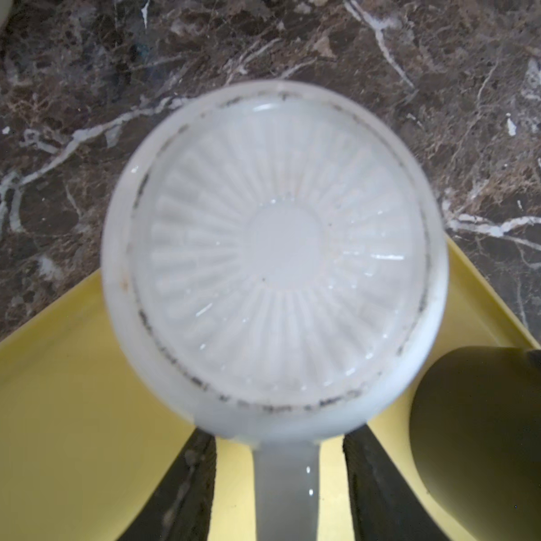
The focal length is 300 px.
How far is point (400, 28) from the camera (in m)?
0.200
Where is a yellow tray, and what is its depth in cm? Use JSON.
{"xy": [37, 451], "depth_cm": 13.7}
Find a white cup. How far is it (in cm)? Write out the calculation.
Location: (274, 249)
Opposite edges: (167, 118), (381, 410)
Apparent span = √((381 - 167)² + (410 - 118)²) = 362 px
Actual span ≈ 8.5 cm
Depth = focal length · actual span / apparent span = 300 · 8.5 / 362 = 7.0 cm
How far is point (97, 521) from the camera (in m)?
0.135
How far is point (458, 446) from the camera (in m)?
0.118
